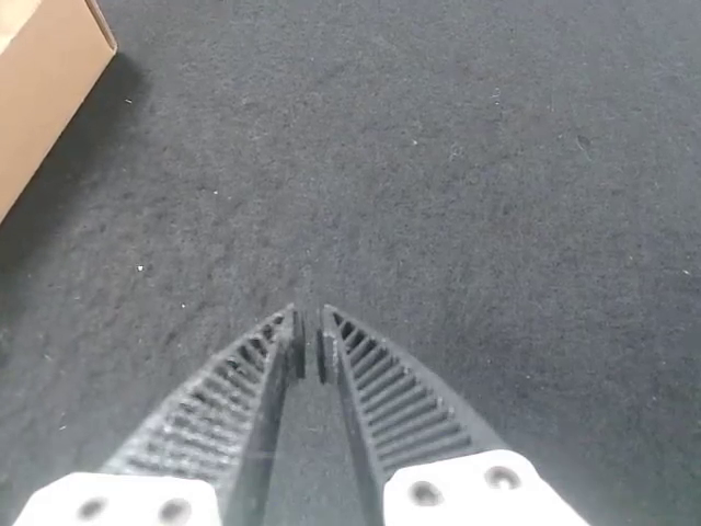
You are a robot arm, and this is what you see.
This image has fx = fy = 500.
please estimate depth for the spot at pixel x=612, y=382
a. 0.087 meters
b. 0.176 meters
b
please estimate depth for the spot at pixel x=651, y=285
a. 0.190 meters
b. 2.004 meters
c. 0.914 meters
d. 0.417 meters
a
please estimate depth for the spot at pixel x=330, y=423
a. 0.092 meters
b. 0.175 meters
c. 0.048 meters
b
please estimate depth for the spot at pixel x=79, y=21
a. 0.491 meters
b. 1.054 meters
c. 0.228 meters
c
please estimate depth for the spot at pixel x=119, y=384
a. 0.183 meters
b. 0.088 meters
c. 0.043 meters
a
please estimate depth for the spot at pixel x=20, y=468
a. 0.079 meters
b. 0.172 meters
b
